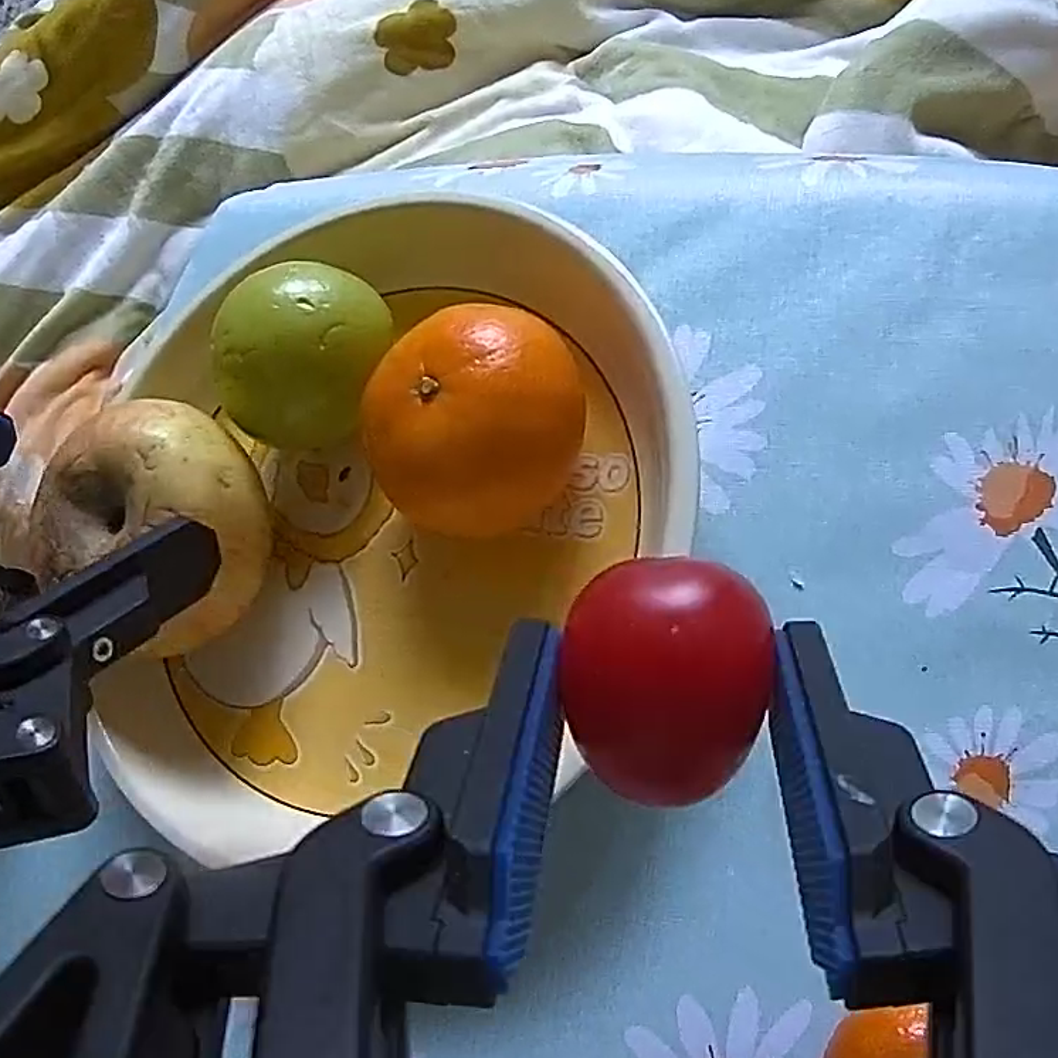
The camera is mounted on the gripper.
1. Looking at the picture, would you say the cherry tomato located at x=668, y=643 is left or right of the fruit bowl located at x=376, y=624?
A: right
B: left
A
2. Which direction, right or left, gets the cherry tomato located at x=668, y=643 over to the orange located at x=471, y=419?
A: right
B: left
B
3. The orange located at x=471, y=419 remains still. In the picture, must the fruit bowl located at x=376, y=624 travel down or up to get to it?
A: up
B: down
A
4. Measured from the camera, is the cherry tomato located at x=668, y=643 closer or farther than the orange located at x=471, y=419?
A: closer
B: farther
A
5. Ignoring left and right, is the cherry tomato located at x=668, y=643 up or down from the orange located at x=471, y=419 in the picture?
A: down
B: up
A
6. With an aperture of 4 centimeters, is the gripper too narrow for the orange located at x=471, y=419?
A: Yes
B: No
A
